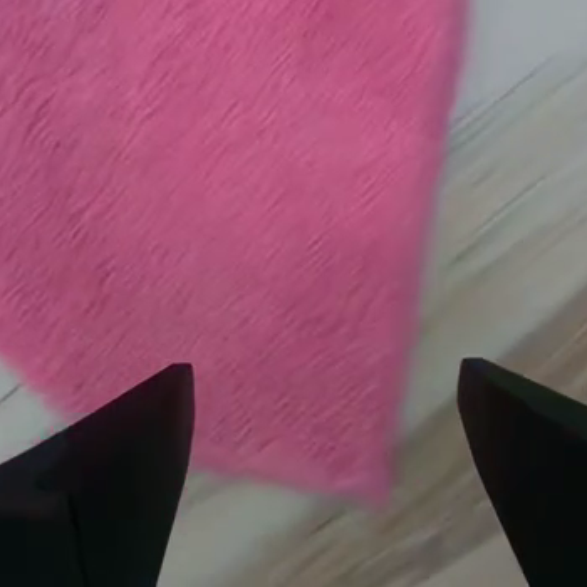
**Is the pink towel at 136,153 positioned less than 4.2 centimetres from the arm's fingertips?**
no

